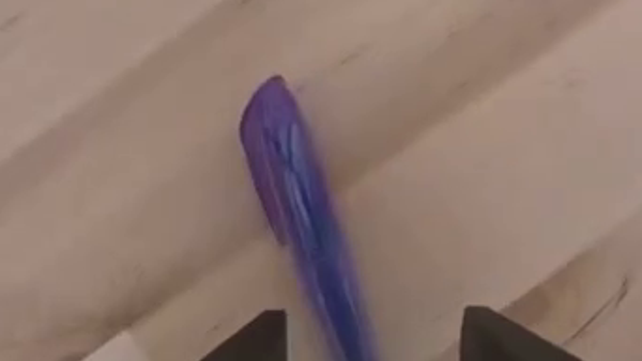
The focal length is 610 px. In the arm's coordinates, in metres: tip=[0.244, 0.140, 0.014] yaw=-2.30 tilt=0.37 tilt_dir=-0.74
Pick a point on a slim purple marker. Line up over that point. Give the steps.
Slim purple marker: at (325, 271)
Where the gripper would land: (367, 314)
Offset right in the image ~ -0.009 m
Offset up in the image ~ 0.009 m
Image right, in the arm's axes = (cos(yaw), sin(yaw)) = (cos(-2.30), sin(-2.30)) = (-0.666, -0.746)
Image up, in the arm's axes = (-sin(yaw), cos(yaw)) = (0.746, -0.666)
Move = offset right * image right + offset up * image up = -0.009 * (-0.666, -0.746) + 0.009 * (0.746, -0.666) = (0.013, 0.001) m
New position = tip + move = (0.244, 0.140) + (0.013, 0.001) = (0.257, 0.141) m
Length of the move = sqrt(0.013**2 + 0.001**2) = 0.013 m
Already lined up (within 0.02 m)? 0.013 < 0.02, so yes
